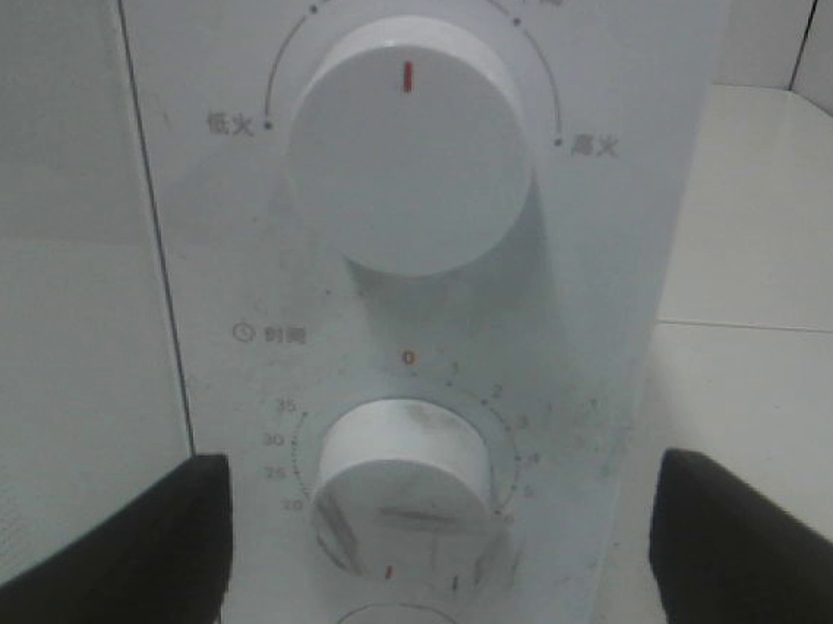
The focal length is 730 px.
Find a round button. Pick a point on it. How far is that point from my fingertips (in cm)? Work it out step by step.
Where the fingertips would meet: pixel (444, 504), depth: about 12.0 cm
Round button: pixel (409, 160), depth: about 10.9 cm
Forward = object depth - fingertip depth = 10.9 - 12.0 = -1.1 cm
Right of the fingertips: about -0.5 cm
Down from the fingertips: about -5.4 cm
Straight-line distance = sqrt(forward^2 + right^2 + down^2) = sqrt((-1.1)^2 + (-0.5)^2 + (-5.4)^2) = 5.5 cm
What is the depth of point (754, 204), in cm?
60.6
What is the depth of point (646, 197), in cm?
12.8
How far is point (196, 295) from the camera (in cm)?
14.1
